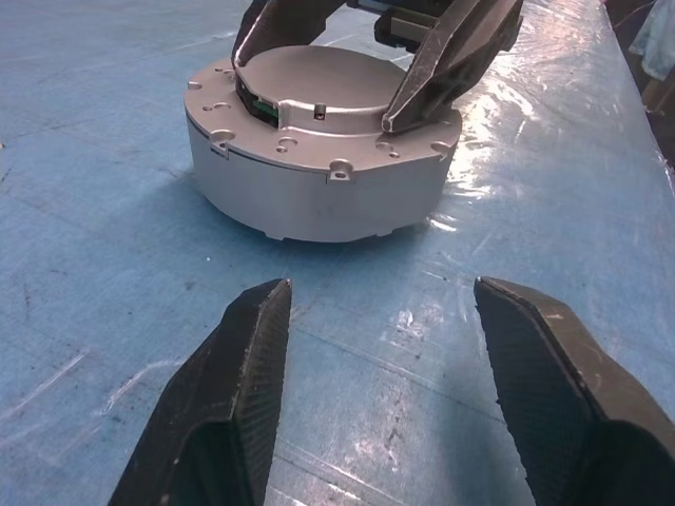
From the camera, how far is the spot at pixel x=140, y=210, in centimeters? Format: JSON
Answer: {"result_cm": 14.5}
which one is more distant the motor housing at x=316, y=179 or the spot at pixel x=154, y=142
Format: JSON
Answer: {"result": "spot at pixel x=154, y=142"}
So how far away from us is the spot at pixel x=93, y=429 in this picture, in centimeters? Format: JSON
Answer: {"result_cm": 9.1}
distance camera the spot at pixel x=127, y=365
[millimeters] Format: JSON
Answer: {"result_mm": 102}
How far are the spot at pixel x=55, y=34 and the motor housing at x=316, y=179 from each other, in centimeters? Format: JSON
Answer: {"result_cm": 27.5}
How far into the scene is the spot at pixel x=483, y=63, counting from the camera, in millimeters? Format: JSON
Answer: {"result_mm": 128}
